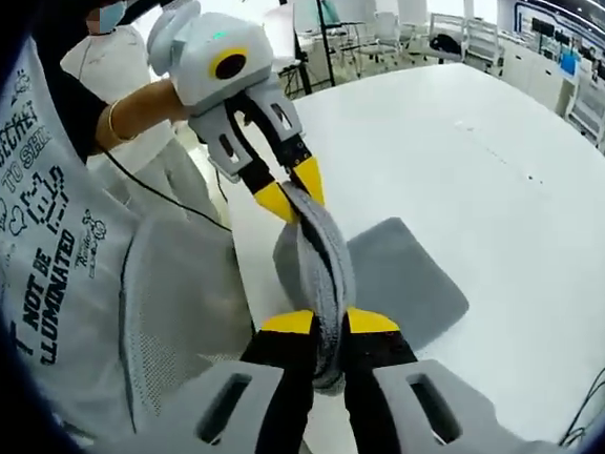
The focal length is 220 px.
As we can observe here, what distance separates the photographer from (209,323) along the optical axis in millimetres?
282

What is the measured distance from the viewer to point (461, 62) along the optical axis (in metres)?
1.448

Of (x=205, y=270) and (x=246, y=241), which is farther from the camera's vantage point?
(x=246, y=241)

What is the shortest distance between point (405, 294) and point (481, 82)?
0.945m

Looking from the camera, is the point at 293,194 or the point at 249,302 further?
the point at 249,302

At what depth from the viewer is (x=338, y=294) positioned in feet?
0.378

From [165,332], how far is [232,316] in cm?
11.4

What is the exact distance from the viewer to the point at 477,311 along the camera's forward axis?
216 millimetres

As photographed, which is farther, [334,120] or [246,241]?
[334,120]

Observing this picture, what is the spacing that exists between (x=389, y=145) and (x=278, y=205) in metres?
0.372

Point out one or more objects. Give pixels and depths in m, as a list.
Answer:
- towel (412, 281): 0.274 m

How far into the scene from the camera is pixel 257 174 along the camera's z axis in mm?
176

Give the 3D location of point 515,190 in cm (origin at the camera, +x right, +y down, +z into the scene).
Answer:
(41.2, -6.2, 28.1)

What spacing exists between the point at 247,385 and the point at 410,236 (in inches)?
12.34

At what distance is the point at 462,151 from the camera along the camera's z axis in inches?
14.69

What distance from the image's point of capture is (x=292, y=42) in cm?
58.4

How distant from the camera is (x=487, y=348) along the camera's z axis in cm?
18.2

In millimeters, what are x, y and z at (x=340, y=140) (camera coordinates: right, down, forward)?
(89, -205, 495)
